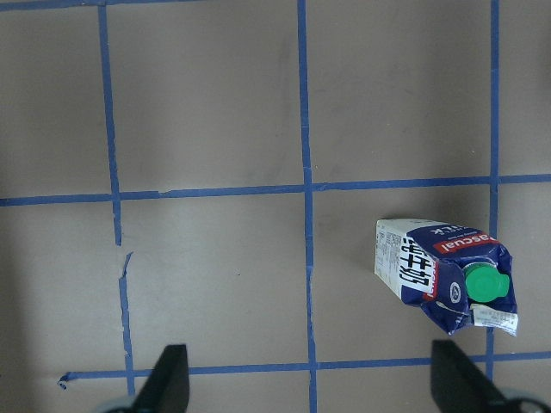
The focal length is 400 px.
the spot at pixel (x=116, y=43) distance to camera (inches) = 19
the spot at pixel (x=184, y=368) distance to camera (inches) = 6
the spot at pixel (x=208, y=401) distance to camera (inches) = 21
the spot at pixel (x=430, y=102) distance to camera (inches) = 20
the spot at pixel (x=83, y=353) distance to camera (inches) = 21
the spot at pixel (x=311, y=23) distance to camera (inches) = 19
